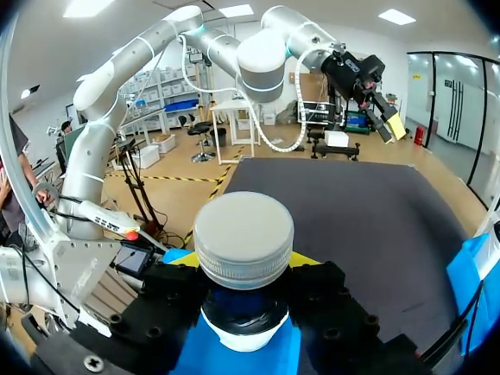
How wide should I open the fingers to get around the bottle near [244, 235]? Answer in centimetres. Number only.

4.2

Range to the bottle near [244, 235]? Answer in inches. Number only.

2.9

